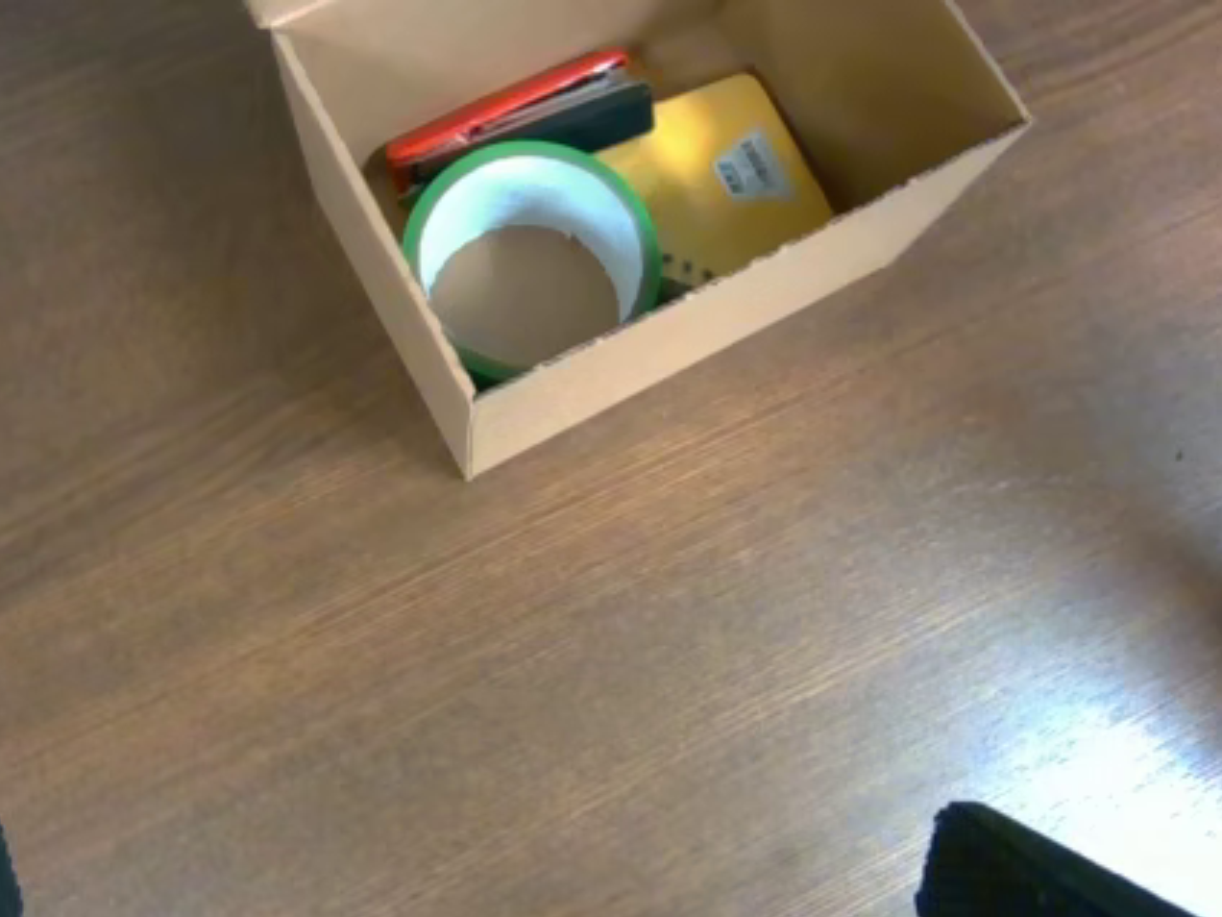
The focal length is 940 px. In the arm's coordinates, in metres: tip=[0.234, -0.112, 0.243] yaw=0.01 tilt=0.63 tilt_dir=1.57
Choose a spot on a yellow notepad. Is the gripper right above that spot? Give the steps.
Yellow notepad: pixel (719, 174)
Spot straight below the gripper: (472, 734)
Gap right in the picture ≈ 0.093 m
Gap up in the picture ≈ 0.212 m
Picture right, in the arm's axes = (cos(yaw), sin(yaw)) = (cos(0.01), sin(0.01)) = (1.000, 0.010)
Picture up, in the arm's axes = (-sin(yaw), cos(yaw)) = (-0.010, 1.000)
Move = gap right · picture right + gap up · picture up = 0.093 · (1.000, 0.010) + 0.212 · (-0.010, 1.000) = (0.091, 0.213) m
Target = tip + move = (0.234, -0.112) + (0.091, 0.213) = (0.325, 0.101) m
Length of the move = √(0.091² + 0.213²) = 0.232 m
Lined up (within 0.02 m)? 0.232 ≥ 0.02, so no
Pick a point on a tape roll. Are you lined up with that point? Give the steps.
Tape roll: pixel (525, 183)
Spot straight below the gripper: (472, 734)
Gap right in the picture ≈ 0.018 m
Gap up in the picture ≈ 0.200 m
Picture right, in the arm's axes = (cos(yaw), sin(yaw)) = (cos(0.01), sin(0.01)) = (1.000, 0.010)
Picture up, in the arm's axes = (-sin(yaw), cos(yaw)) = (-0.010, 1.000)
Move = gap right · picture right + gap up · picture up = 0.018 · (1.000, 0.010) + 0.200 · (-0.010, 1.000) = (0.016, 0.200) m
Target = tip + move = (0.234, -0.112) + (0.016, 0.200) = (0.250, 0.088) m
Length of the move = √(0.016² + 0.200²) = 0.201 m
Lined up (within 0.02 m)? 0.201 ≥ 0.02, so no
